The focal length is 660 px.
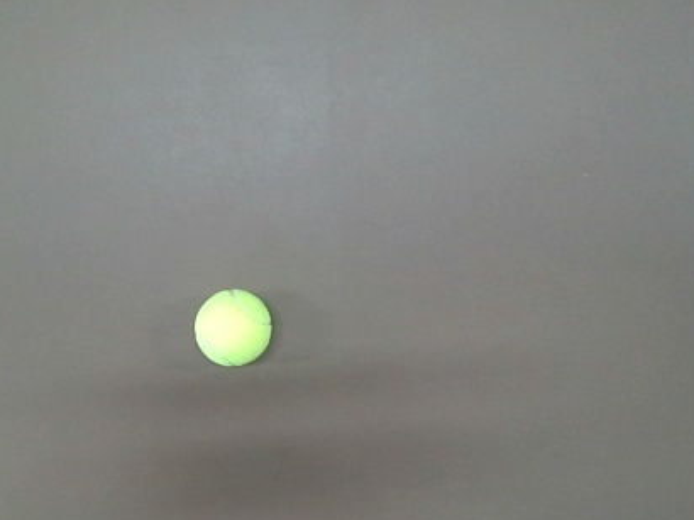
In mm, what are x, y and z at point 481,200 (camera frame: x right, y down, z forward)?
(117, -51, 596)

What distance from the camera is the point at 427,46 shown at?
0.583 m

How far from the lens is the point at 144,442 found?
0.587 meters

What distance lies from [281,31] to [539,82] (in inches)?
8.84

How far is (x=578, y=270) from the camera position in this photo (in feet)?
1.992

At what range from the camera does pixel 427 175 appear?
0.591 metres

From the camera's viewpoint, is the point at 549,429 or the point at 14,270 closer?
the point at 14,270

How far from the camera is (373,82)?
582mm

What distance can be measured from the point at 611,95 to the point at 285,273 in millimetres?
321

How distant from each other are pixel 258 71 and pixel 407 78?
0.419ft

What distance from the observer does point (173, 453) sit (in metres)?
0.590

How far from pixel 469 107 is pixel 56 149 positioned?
1.186 ft

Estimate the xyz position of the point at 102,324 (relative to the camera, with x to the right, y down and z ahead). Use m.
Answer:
(-0.223, 0.058, 0.578)

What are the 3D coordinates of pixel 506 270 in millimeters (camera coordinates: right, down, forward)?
(142, 10, 602)

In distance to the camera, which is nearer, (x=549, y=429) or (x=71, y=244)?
(x=71, y=244)

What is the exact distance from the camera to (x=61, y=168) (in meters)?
0.566

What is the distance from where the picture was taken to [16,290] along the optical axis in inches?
22.42

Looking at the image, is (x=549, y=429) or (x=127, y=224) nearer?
(x=127, y=224)

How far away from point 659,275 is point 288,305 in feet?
1.093

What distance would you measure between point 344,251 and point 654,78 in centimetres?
30.2

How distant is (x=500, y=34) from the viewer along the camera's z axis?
587 millimetres
